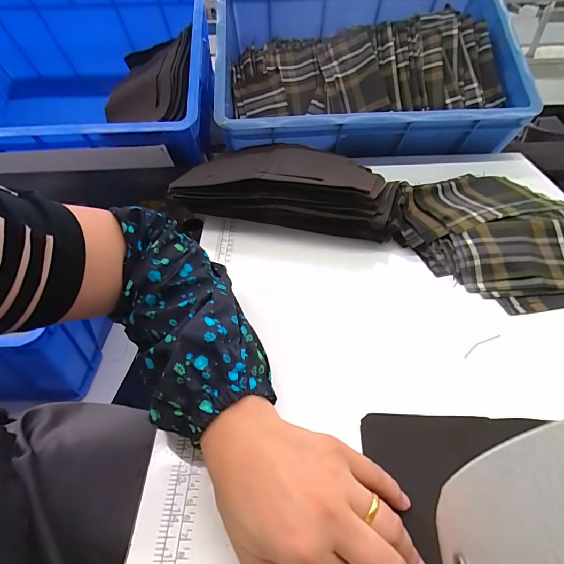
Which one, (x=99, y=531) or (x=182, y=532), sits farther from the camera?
(x=99, y=531)

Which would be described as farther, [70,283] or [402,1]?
[402,1]

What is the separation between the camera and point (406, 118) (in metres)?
0.556

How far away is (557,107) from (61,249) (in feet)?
3.421

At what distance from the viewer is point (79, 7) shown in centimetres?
63.0

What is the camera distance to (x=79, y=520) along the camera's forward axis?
329 mm

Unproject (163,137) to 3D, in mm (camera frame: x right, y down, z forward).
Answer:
(-187, -227, 532)

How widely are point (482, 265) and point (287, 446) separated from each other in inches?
12.40

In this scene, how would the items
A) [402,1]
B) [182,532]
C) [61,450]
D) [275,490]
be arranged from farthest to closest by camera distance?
1. [402,1]
2. [61,450]
3. [182,532]
4. [275,490]

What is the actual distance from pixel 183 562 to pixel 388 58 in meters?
0.770

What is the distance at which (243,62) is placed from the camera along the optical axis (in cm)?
62.7

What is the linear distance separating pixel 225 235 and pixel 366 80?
1.347 ft

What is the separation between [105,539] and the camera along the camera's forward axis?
1.025ft

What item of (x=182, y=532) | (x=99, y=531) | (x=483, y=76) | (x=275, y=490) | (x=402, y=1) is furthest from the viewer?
(x=402, y=1)

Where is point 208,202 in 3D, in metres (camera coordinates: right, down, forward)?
(-0.097, -0.104, 0.442)

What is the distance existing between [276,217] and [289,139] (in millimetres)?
204

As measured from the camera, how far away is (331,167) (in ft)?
1.700

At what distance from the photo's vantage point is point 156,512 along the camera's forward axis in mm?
245

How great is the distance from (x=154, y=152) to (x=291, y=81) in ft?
0.952

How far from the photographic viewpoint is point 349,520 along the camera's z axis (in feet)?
0.631

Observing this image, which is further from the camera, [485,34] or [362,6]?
[362,6]

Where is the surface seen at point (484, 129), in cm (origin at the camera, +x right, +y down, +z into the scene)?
(35.1, -26.4, 58.5)

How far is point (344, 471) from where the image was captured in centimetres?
21.5
